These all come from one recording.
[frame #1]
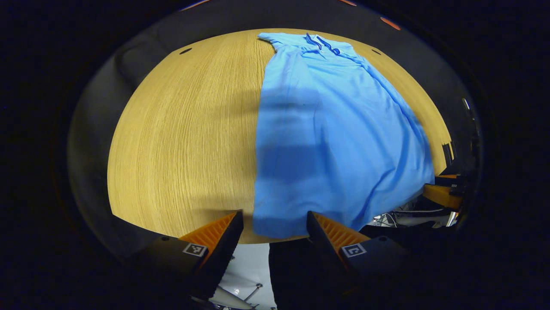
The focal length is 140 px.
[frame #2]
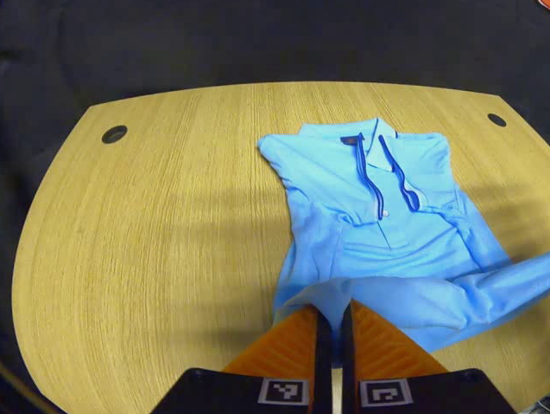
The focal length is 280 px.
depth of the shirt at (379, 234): 314 mm
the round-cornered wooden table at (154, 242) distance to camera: 328 mm
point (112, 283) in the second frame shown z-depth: 290 mm
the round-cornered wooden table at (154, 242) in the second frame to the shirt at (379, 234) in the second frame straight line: 280 mm
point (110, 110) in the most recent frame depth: 549 mm
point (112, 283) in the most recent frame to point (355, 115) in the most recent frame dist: 516 mm
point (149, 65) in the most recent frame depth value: 488 mm
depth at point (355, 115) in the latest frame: 492 mm
